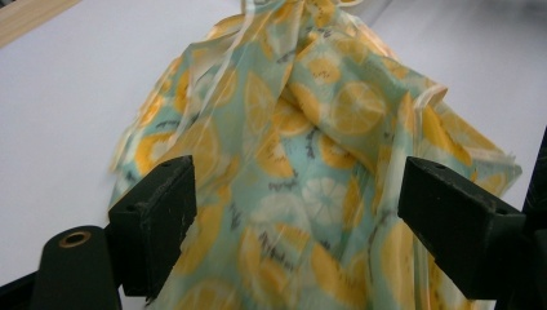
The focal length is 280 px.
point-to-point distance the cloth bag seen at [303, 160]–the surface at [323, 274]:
11 cm.
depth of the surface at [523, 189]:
24 cm.
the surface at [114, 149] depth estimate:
24 cm.
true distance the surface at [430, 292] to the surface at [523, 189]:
18 cm.
